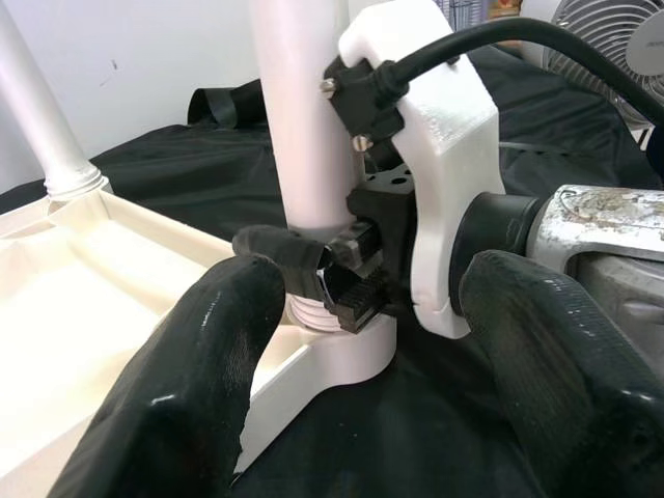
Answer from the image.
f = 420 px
Please report the distance between the lens and the point at (5, 278). Use centimeters. Just the number. 29.2
If I'm looking through this camera, how far away is the point at (217, 376), in centimeters? Just the number. 6.3
How far back is the point at (192, 240) relative to the point at (307, 452), as seen by the camera, in centimeters? Just the number. 9.5
Compare the point at (569, 212) with the point at (267, 245): which one is closer to the camera? point at (569, 212)
Q: distance between the point at (386, 91) and the point at (192, 240), in centimeters? Just the number. 18.8
Distance between the point at (217, 376) and the point at (5, 278) please
Use centimeters. Just the number. 31.1
Quick sanity check: the point at (386, 91) more than 5 cm out from the camera? yes
